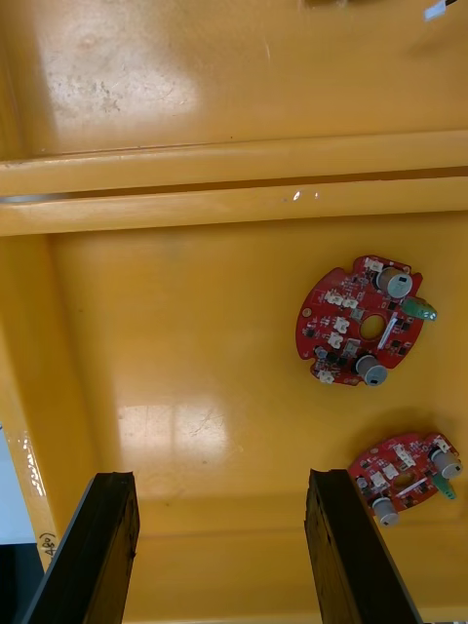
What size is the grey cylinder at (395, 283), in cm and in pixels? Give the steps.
Real size ≈ 2.0 cm
Endpoints: (381, 273), (408, 292)
Size in the image = √((408 − 381)² + (292 − 273)²) = 33 px
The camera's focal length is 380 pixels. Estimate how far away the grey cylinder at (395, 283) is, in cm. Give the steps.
Depth = focal length × real size / size in the image = 380 × 2.0 / 33 = 23.0 cm
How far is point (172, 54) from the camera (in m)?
0.212
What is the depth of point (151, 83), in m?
0.217
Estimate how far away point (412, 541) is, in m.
0.312
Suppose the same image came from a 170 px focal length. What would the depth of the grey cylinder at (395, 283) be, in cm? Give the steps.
Depth = focal length × real size / size in the image = 170 × 2.0 / 33 = 10.3 cm
